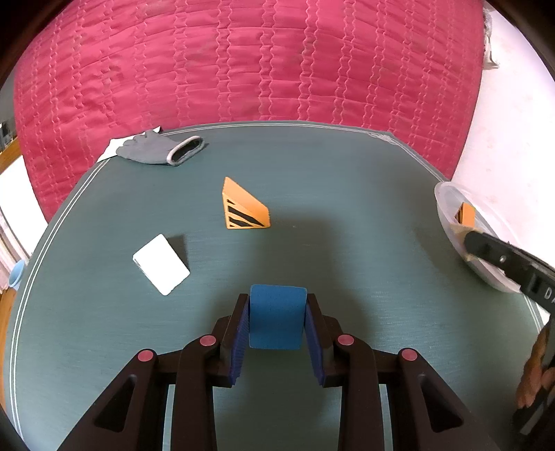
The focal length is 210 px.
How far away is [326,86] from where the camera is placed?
16.91 inches

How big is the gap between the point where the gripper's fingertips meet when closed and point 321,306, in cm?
4.3

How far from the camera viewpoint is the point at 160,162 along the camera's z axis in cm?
27.5

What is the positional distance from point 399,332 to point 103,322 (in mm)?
242

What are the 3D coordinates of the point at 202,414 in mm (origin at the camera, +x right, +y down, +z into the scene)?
(-21, 47, 42)

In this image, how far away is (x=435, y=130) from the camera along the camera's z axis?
0.541m

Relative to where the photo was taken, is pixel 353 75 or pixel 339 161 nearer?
pixel 339 161

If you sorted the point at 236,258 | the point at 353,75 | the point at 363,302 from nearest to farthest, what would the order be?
the point at 363,302
the point at 236,258
the point at 353,75

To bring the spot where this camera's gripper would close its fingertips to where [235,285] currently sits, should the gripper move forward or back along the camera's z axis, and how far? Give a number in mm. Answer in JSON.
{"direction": "forward", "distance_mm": 33}

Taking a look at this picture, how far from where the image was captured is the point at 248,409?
10.2 cm

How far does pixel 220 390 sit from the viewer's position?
0.108 meters

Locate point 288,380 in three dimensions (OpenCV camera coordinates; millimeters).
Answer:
(6, 87, 117)

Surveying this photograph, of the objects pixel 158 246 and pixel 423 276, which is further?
pixel 423 276

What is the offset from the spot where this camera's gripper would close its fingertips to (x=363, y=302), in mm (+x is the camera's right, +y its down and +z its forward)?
(68, 12, 29)

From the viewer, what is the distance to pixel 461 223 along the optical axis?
216 millimetres

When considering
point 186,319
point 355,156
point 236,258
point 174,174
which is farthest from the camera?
point 355,156

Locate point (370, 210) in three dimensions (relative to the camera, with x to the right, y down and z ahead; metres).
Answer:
(0.112, -0.041, 0.243)

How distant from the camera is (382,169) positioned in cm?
33.0

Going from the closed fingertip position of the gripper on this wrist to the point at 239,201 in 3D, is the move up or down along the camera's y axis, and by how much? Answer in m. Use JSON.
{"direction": "up", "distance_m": 0.073}

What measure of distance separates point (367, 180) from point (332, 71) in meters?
0.354

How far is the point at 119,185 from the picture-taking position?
0.254 m

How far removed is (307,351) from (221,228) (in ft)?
0.450

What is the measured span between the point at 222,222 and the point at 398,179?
0.966 feet

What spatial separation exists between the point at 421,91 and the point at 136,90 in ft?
2.655

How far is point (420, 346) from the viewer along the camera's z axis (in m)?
0.131

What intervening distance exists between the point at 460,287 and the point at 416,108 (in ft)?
2.056

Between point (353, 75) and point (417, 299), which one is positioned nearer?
point (417, 299)
